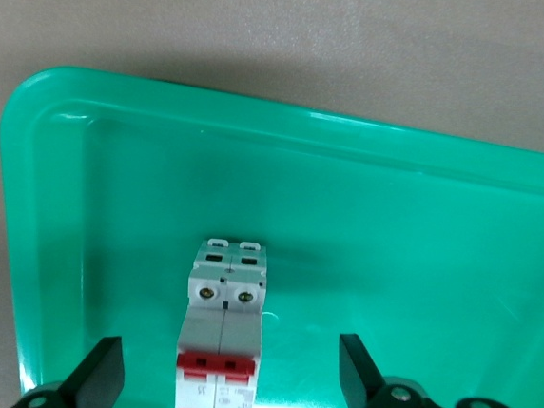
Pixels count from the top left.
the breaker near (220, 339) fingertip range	9 mm
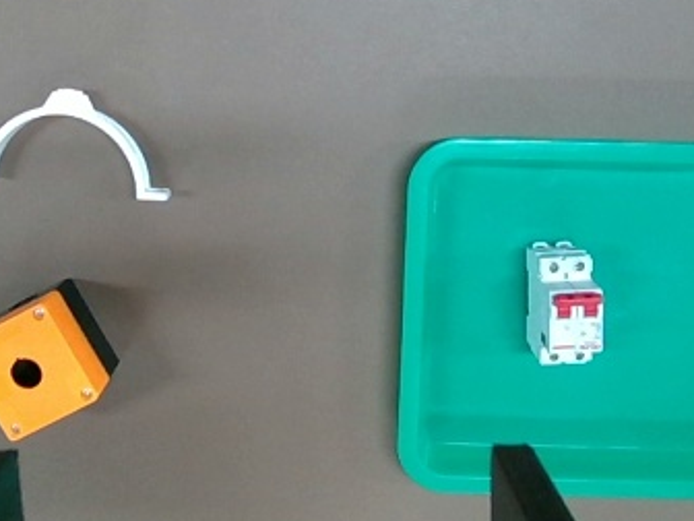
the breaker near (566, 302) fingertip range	401 mm
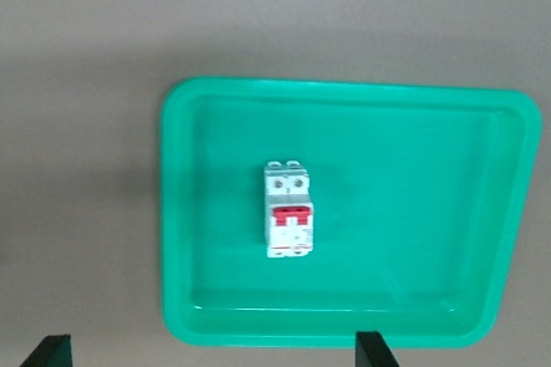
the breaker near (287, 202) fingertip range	239 mm
